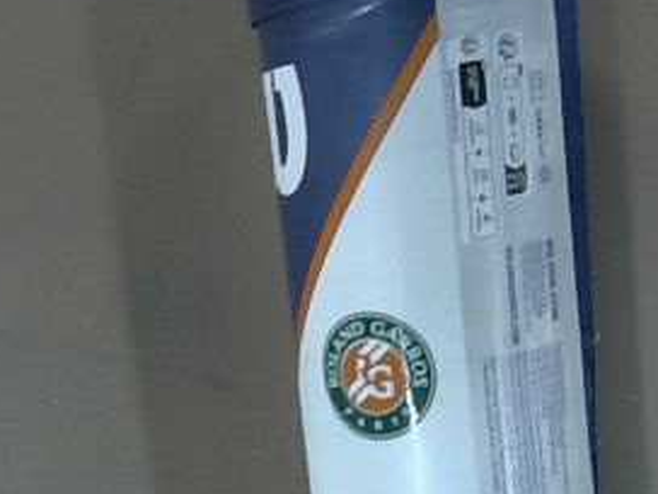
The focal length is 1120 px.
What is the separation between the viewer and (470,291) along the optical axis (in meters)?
0.258

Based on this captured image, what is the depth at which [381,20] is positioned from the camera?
0.255 metres

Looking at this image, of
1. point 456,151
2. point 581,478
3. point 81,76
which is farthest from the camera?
point 81,76

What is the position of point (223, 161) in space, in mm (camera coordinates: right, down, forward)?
(-30, -25, 324)

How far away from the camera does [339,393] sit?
270 mm

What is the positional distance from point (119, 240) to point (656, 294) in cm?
16.1

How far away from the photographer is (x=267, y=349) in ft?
1.079

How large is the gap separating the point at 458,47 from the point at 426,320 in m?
0.062

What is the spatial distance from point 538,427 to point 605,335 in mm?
83

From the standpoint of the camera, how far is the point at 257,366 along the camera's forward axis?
1.079 feet

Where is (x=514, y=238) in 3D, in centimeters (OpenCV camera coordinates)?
(4.3, -0.2, 26.1)

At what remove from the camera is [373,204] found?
26.0 centimetres

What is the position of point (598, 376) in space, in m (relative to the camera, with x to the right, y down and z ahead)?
(0.082, 0.039, 0.341)

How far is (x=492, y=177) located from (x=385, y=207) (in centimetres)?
2.5

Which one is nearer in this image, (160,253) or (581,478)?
(581,478)

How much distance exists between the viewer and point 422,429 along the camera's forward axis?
0.860 ft

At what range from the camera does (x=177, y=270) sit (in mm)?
324

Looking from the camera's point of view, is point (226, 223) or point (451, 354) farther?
point (226, 223)

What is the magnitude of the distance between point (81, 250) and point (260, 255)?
0.169 ft

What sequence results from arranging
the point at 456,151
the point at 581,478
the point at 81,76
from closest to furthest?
the point at 456,151 < the point at 581,478 < the point at 81,76

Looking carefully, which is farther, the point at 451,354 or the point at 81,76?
the point at 81,76

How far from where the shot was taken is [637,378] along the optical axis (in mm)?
342
